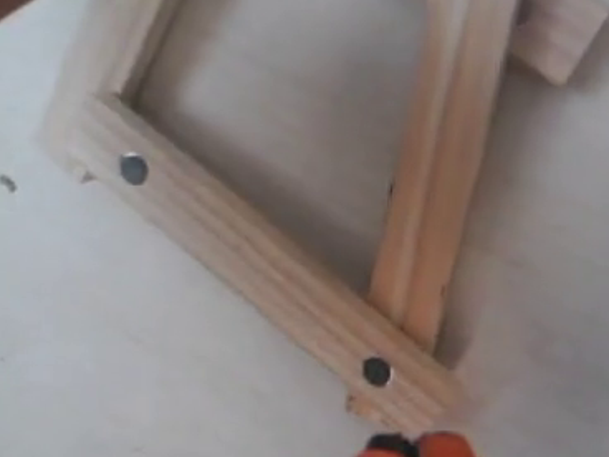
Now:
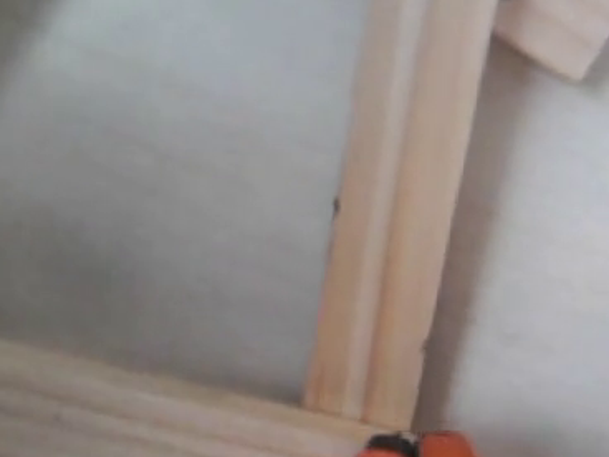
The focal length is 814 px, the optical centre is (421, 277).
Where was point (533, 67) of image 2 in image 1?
[538, 73]
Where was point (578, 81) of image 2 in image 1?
[564, 84]
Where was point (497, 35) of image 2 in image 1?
[511, 56]
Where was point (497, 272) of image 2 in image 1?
[509, 218]
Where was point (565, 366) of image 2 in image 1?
[556, 288]
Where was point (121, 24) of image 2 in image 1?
[268, 39]
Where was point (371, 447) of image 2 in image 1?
on the gripper
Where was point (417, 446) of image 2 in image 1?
on the gripper
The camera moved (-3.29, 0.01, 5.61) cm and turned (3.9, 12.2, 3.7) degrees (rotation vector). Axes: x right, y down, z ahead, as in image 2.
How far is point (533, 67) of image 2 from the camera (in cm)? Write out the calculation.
Match in image 1: (538, 73)
Lens distortion: small
With the camera's turn undone = (538, 73) rotated by (-3.9, -12.2, -3.7) degrees = (352, 131)
Shift in x = 352 - 533 = -181 px
Pixels from centre = 352 - 421 = -69 px
Depth = (focal length × move right - pixels from centre × move ahead) / shift = (814 × (-3.29) - (-69) × 5.61) / (-181) = (-2678.06 - (-387.09)) / (-181) = -2290.97 / (-181) = 12.7 cm
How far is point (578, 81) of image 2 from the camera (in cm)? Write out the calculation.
Match in image 1: (564, 84)
Lens distortion: small
With the camera's turn undone = (564, 84) rotated by (-3.9, -12.2, -3.7) degrees = (378, 141)
Shift in x = 378 - 578 = -200 px
Pixels from centre = 378 - 421 = -43 px
Depth = (focal length × move right - pixels from centre × move ahead) / shift = (814 × (-3.29) - (-43) × 5.61) / (-200) = (-2678.06 - (-241.23)) / (-200) = -2436.83 / (-200) = 12.2 cm
